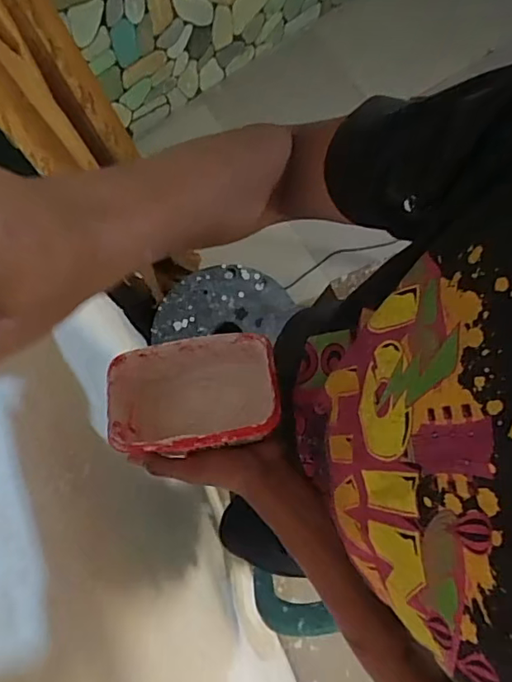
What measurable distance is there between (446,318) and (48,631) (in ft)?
1.091

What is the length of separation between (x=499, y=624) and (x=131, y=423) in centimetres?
36.8

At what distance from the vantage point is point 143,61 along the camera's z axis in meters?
1.951

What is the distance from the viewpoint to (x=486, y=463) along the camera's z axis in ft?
0.862

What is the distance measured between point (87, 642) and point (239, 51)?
7.634 ft

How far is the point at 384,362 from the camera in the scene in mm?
357

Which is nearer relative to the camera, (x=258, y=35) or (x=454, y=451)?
(x=454, y=451)

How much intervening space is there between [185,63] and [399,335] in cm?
209.1

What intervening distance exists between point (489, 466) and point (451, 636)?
0.098m

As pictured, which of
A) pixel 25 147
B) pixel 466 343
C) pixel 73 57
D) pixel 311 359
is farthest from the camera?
pixel 73 57

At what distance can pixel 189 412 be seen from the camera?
550 millimetres

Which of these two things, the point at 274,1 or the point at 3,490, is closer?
the point at 3,490

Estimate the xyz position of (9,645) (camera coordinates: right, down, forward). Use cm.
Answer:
(-14.6, 18.0, 32.3)

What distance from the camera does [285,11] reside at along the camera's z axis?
2237 mm

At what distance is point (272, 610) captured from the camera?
1.170 meters

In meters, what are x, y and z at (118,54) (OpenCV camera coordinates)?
(-0.464, -0.969, 1.845)

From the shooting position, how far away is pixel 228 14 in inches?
80.95

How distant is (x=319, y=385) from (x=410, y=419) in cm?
18.8

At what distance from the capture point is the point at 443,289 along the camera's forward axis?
0.304 meters

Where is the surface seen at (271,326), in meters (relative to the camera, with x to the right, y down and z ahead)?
(0.051, -0.049, 1.837)

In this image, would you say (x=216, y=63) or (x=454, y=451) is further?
(x=216, y=63)

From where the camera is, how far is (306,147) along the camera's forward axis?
41.3cm

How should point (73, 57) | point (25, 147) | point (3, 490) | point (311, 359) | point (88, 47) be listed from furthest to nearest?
1. point (88, 47)
2. point (73, 57)
3. point (25, 147)
4. point (311, 359)
5. point (3, 490)
